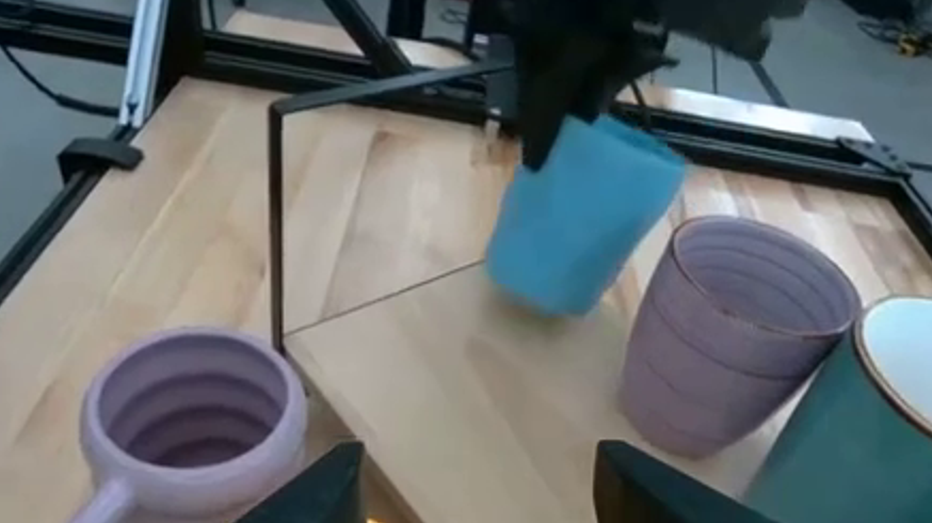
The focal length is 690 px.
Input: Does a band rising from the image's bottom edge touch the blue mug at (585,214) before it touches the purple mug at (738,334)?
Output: No.
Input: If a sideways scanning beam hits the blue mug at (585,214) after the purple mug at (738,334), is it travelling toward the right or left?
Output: Left.
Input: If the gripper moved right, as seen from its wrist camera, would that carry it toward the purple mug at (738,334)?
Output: Yes.
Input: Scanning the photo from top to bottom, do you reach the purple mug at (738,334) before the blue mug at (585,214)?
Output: No.
